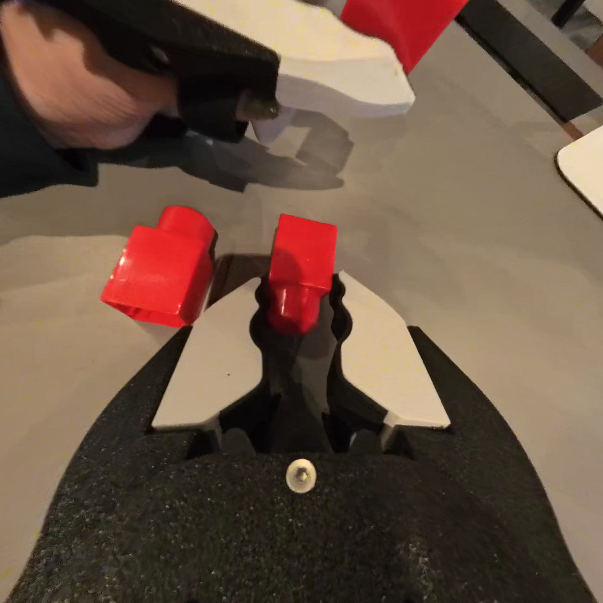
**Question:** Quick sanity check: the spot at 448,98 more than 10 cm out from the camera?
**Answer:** Yes.

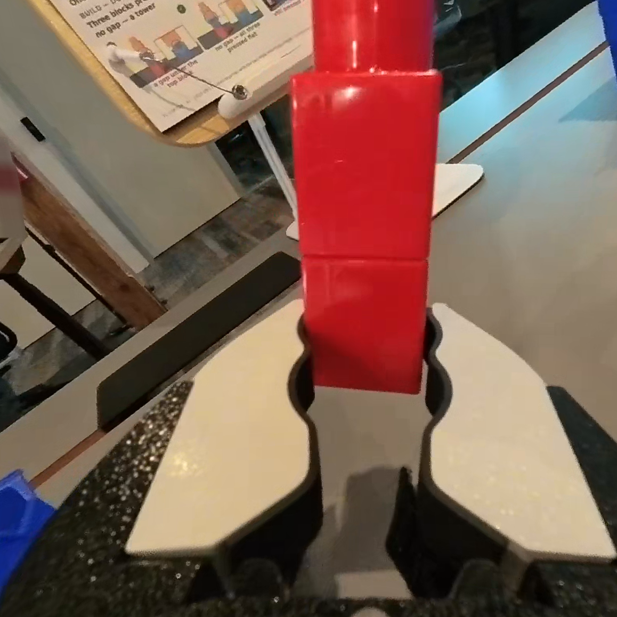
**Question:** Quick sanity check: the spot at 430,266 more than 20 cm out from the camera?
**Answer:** Yes.

